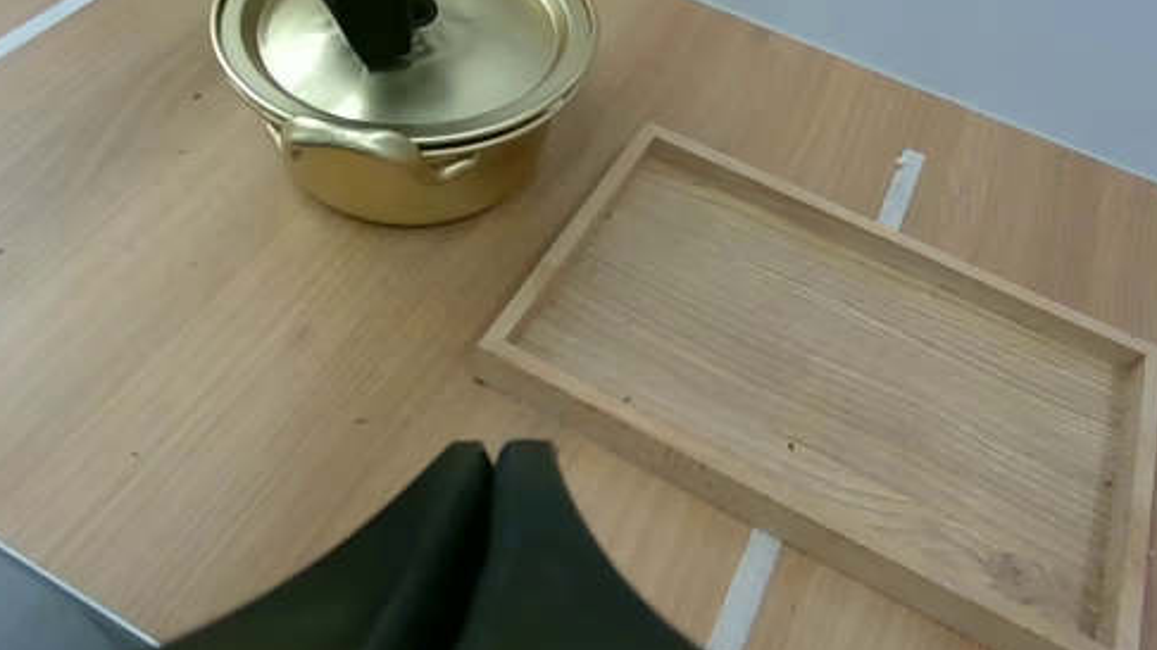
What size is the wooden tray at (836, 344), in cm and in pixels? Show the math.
Actual span: about 26.2 cm
Edge pixels: (562, 231), (1149, 537)
Span in pixels = sqrt((1149 - 562)^2 + (537 - 231)^2) = 662 px
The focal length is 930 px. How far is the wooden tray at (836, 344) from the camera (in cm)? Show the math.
Distance from the camera = focal length * actual span / span in pixels = 930 * 26.2 / 662 = 36.8 cm
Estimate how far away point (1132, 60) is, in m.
0.484
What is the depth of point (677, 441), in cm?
35.0
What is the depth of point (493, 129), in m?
0.375
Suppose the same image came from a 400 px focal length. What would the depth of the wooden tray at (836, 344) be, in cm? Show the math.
Distance from the camera = focal length * actual span / span in pixels = 400 * 26.2 / 662 = 15.8 cm
